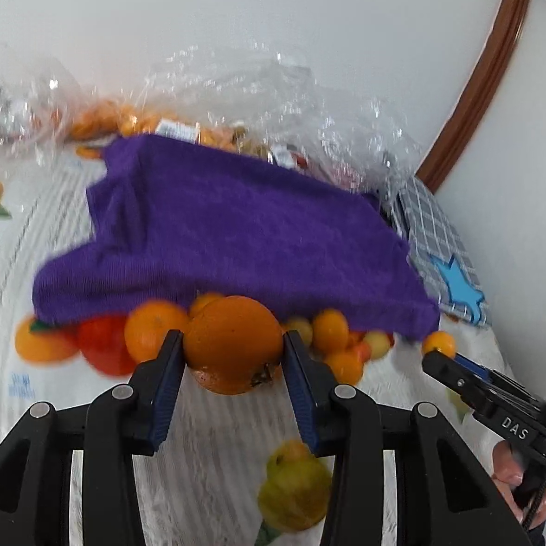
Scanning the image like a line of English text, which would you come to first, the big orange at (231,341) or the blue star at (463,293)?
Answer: the big orange
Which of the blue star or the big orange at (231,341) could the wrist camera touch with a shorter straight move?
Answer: the big orange
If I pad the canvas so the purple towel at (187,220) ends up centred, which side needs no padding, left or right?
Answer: right
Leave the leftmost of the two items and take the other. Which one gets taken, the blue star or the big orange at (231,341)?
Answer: the blue star
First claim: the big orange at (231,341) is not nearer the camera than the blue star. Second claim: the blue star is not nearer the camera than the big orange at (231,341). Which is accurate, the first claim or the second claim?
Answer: the second claim
